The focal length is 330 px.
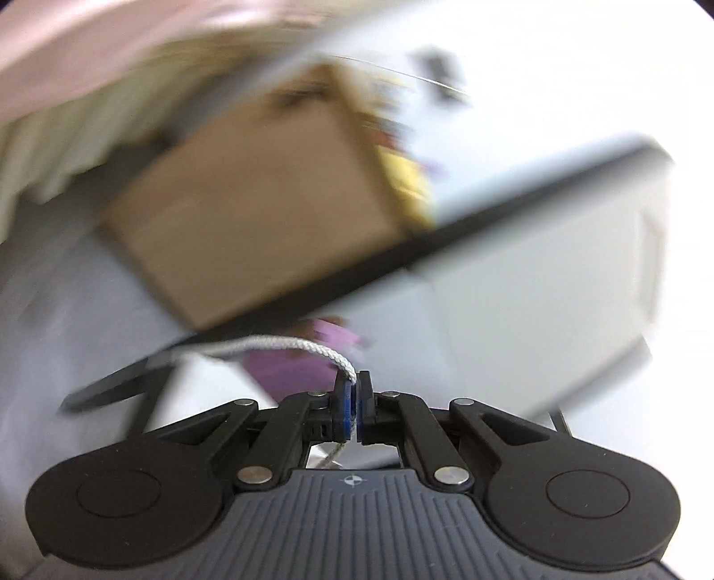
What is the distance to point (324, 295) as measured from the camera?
259mm

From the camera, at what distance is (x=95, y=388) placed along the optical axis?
0.338m

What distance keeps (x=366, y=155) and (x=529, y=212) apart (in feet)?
1.086

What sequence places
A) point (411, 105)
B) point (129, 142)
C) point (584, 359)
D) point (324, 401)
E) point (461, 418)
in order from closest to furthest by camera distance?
point (461, 418) < point (324, 401) < point (584, 359) < point (129, 142) < point (411, 105)

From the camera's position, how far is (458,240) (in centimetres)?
25.3

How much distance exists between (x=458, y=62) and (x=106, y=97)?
34.16 inches

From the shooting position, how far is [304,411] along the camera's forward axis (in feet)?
0.309

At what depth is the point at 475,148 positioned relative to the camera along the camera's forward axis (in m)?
0.897

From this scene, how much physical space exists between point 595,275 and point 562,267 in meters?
0.056

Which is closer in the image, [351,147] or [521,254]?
[521,254]

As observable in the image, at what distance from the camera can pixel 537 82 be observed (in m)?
0.753

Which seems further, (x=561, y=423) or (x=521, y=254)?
(x=561, y=423)

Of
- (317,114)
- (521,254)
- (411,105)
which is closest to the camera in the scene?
(521,254)

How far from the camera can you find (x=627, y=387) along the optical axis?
52.4 centimetres

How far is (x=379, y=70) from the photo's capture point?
2.287ft

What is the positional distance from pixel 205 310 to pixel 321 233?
330 millimetres

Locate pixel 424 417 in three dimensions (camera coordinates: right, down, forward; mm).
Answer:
(21, 34, 91)

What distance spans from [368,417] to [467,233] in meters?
0.186

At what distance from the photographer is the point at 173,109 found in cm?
52.4

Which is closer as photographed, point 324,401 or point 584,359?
point 324,401

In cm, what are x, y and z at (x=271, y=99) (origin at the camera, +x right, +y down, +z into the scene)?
(-12.4, -30.5, 43.5)

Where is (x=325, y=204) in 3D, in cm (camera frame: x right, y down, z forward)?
(-4.5, -16.4, 56.2)

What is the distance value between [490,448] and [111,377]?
1.390 feet
